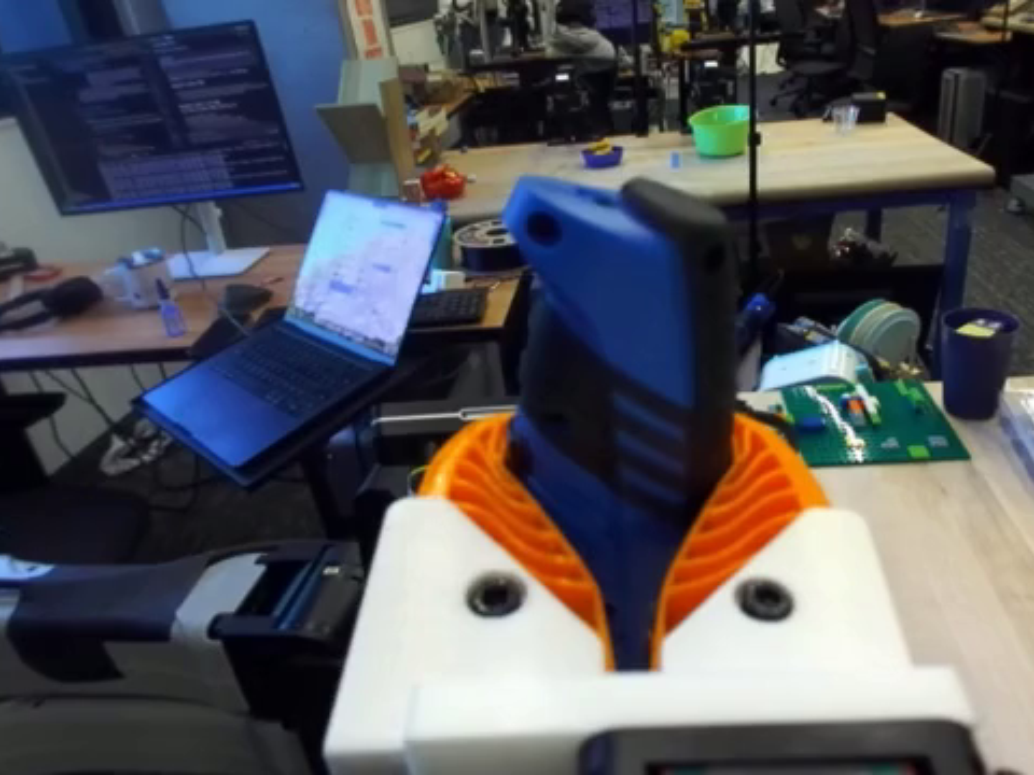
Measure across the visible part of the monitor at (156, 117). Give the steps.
Real size ≈ 58.5 cm
Edge pixels: (25, 133), (280, 104)
Size in the image = sqrt((280 - 25)^2 + (133 - 104)^2) = 257 px
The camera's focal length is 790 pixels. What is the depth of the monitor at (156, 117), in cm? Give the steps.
Depth = focal length * real size / size in the image = 790 * 58.5 / 257 = 179.8 cm
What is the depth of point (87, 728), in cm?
42.0
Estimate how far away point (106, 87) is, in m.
1.70
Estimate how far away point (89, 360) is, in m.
1.52
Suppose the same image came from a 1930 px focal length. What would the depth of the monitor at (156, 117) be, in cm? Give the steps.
Depth = focal length * real size / size in the image = 1930 * 58.5 / 257 = 439.3 cm
